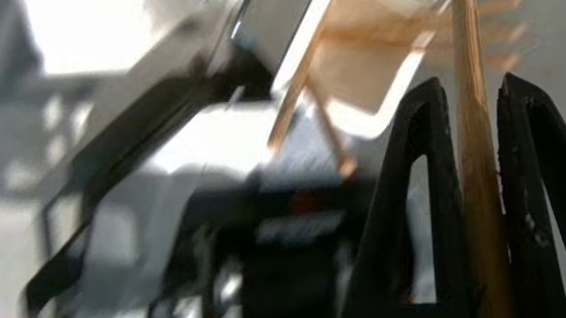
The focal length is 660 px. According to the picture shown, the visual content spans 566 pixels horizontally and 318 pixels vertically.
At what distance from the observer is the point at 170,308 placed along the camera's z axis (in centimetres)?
81.3

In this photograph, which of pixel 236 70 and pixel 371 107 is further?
pixel 236 70

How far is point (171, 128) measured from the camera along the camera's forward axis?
734 millimetres

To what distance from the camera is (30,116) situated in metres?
0.929

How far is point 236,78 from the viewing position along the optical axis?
82.9 cm

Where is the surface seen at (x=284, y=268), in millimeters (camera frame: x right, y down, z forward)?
(4, 134, 835)

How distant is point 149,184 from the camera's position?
741 mm

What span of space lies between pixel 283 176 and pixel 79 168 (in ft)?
1.066

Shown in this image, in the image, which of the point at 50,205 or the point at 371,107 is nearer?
the point at 371,107

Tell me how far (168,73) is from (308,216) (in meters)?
0.298

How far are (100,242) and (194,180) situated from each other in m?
0.113

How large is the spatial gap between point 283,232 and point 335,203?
0.231 feet

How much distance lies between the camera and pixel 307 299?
857 millimetres

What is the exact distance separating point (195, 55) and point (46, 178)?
253mm

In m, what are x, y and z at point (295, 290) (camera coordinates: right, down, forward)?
(0.018, 0.165, 0.848)

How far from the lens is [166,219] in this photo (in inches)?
29.23

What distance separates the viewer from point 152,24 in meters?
0.929

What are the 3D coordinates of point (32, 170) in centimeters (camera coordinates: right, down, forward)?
(-32.1, 1.3, 95.0)

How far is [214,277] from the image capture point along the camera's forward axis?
82.7 cm

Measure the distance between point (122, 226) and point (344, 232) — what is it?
0.257m
